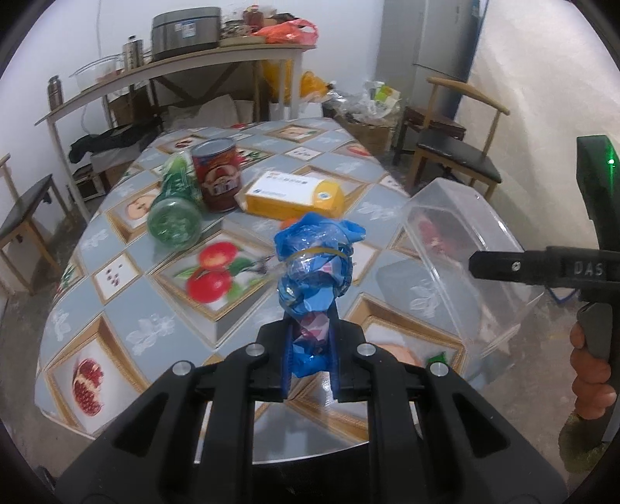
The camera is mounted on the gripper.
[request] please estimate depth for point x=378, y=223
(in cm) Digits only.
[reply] 32
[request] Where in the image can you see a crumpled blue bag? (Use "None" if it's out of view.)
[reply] x=314, y=267
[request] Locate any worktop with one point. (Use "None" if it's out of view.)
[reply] x=154, y=310
